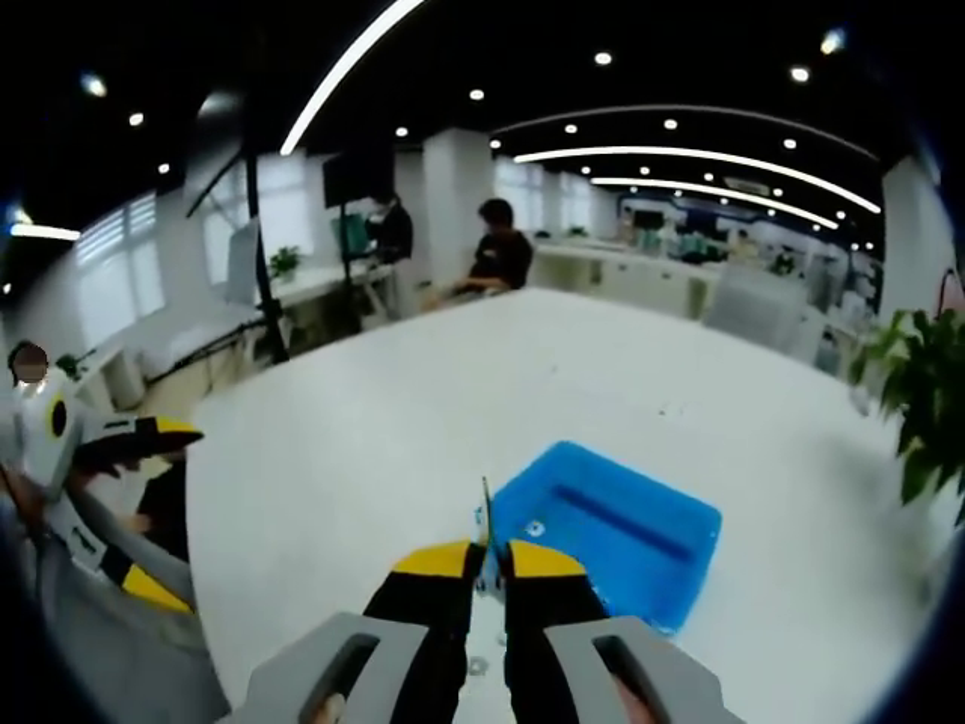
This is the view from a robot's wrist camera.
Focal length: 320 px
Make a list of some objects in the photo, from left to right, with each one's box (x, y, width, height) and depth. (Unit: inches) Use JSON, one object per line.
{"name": "green potted plant", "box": [268, 246, 34, 35], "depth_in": 94.2}
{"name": "black monitor", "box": [323, 145, 72, 63], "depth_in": 56.1}
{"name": "blue plastic tray", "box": [493, 442, 229, 193], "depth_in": 9.2}
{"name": "white cabinet", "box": [528, 255, 62, 38], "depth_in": 139.1}
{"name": "white cabinet", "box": [597, 261, 92, 57], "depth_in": 91.0}
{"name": "black monitor", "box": [633, 210, 32, 19], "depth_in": 163.4}
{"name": "black monitor", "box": [688, 211, 31, 27], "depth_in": 142.5}

